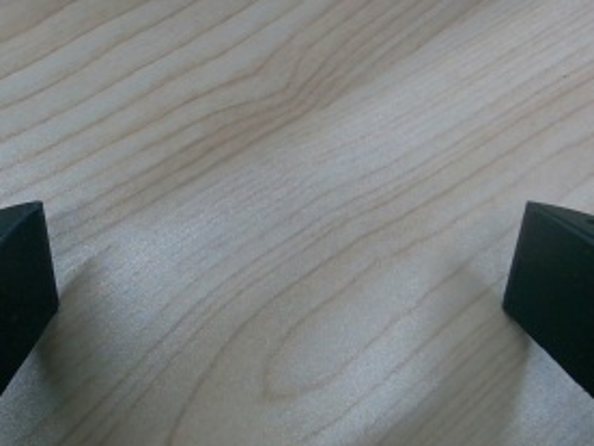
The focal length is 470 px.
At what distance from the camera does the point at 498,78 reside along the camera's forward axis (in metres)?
0.168

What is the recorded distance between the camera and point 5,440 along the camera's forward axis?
0.101 metres

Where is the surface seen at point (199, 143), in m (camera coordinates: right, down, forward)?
(-0.031, -0.025, 0.142)

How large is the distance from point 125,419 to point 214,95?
10.0cm

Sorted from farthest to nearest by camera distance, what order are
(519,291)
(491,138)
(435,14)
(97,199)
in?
(435,14), (491,138), (97,199), (519,291)

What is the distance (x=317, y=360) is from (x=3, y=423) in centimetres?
7.7

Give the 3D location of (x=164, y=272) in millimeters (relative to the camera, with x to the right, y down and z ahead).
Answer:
(-36, 13, 124)

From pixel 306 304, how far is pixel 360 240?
0.025 m

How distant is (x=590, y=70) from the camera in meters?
0.175

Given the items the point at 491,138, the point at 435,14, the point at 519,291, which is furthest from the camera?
the point at 435,14

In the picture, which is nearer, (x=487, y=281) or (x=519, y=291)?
(x=519, y=291)

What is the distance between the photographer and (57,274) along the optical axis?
11.8 cm

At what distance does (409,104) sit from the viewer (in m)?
0.159

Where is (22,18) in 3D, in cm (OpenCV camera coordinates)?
(-9.9, -7.4, 15.5)

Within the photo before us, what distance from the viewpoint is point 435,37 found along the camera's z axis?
174 millimetres

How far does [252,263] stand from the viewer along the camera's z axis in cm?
12.8

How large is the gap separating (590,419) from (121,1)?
7.56 inches

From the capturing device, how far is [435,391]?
0.395 feet

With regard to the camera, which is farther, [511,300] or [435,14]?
[435,14]

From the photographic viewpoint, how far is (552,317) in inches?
3.69

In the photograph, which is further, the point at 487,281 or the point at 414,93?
the point at 414,93

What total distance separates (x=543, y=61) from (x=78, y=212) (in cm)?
16.5

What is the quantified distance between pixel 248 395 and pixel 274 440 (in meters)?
0.012
